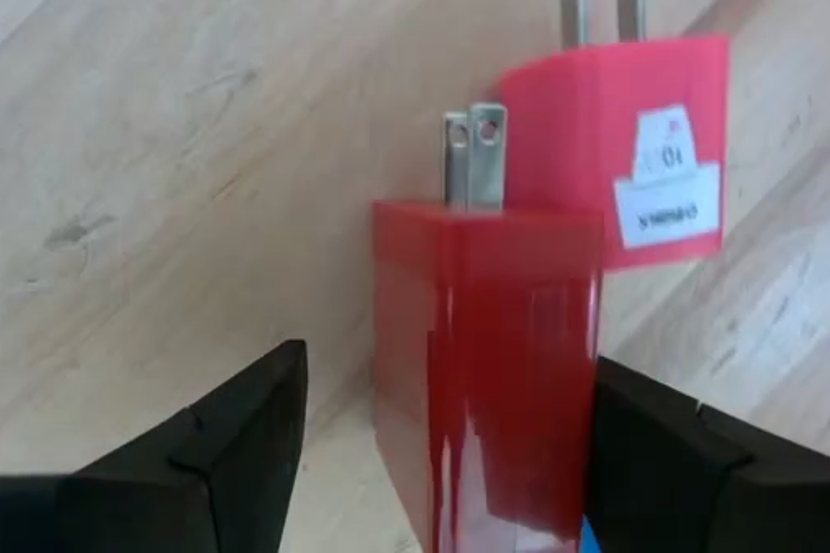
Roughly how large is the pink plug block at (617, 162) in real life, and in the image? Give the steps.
True size ≈ 3.8 cm
Opposite edges: (611, 44), (624, 269)
Size in pixels = √((624 − 611)² + (269 − 44)²) = 225 px
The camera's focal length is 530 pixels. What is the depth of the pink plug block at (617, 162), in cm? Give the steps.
Distance from the camera = focal length × true size / size in pixels = 530 × 3.8 / 225 = 9.0 cm
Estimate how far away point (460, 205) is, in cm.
10.0
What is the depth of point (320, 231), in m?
0.12
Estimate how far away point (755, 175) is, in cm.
13.9
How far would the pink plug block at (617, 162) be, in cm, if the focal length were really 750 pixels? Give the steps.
Distance from the camera = focal length × true size / size in pixels = 750 × 3.8 / 225 = 12.7 cm
